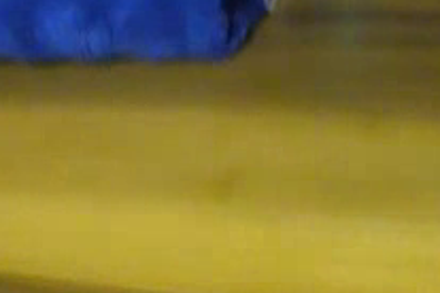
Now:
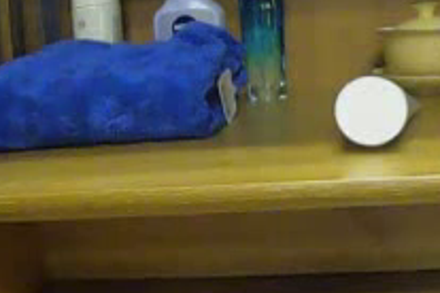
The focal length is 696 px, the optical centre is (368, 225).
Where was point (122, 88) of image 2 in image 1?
out of view
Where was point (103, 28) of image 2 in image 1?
out of view
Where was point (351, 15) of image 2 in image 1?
out of view
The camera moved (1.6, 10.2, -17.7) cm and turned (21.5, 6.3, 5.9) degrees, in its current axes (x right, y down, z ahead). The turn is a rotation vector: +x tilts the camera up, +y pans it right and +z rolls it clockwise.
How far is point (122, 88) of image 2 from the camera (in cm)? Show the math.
Same point in image 1: out of view, so can't triangulate
Depth ~ 43.6 cm
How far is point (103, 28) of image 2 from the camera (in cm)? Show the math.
Same point in image 1: out of view, so can't triangulate
Depth ~ 61.3 cm
